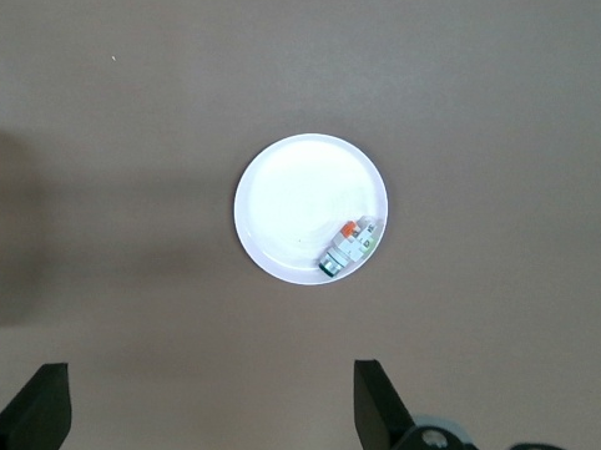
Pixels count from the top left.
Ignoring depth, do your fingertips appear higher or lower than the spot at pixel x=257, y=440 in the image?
The fingertips are higher in the image.
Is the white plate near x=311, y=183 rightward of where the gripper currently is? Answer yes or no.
yes
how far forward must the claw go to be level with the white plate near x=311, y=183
0.431 m ahead.
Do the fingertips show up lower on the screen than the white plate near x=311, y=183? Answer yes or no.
Yes.
